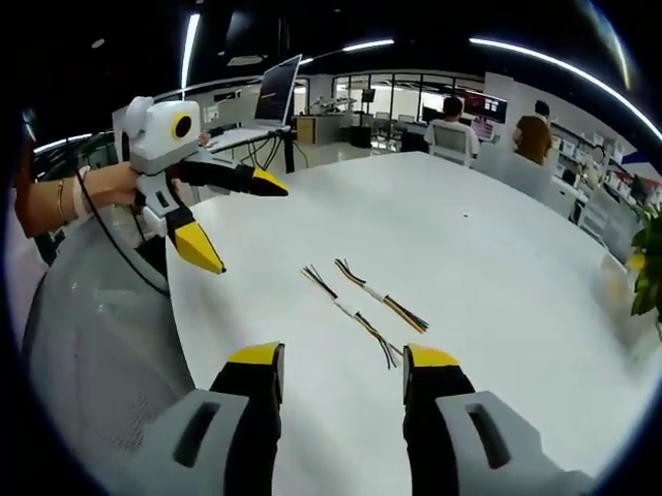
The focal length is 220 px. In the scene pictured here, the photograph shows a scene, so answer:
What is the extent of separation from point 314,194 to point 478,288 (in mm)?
407

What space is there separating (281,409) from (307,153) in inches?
165.19

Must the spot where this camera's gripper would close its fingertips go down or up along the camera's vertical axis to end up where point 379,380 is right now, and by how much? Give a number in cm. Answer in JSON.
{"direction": "down", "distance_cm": 7.0}

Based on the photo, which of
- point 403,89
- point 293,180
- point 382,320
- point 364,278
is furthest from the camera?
point 403,89

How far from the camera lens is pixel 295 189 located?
21.30 inches

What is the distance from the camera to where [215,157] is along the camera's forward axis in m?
0.188

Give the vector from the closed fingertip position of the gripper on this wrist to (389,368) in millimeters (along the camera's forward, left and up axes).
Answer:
(64, -39, -62)

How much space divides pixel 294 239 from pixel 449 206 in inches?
15.22

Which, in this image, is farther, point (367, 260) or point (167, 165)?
point (367, 260)

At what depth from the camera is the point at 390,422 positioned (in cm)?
14.7

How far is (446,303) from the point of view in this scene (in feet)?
0.842

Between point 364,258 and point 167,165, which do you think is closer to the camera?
point 167,165

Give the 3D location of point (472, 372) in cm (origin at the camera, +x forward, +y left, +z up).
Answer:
(17.6, -14.4, -13.1)

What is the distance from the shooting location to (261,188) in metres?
0.181

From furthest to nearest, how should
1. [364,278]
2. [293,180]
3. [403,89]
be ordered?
[403,89]
[293,180]
[364,278]

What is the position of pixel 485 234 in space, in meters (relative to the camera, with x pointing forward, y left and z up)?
(0.395, -0.318, 0.037)

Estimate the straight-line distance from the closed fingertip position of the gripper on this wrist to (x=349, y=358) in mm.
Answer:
92

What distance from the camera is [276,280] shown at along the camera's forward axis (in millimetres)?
288

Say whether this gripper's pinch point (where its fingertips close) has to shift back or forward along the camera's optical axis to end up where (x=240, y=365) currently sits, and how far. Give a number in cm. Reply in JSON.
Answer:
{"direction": "back", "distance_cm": 4.8}

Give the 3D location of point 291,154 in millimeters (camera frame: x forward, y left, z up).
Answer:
(774, 183, 374)

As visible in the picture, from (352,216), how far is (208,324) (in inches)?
12.64

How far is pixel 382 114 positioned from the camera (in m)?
4.846

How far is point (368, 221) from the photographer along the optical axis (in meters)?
0.416

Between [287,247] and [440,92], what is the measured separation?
590.3 centimetres

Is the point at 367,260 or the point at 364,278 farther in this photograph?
the point at 367,260

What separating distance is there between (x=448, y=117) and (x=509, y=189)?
1508 millimetres

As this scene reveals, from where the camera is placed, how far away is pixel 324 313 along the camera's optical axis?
0.247m
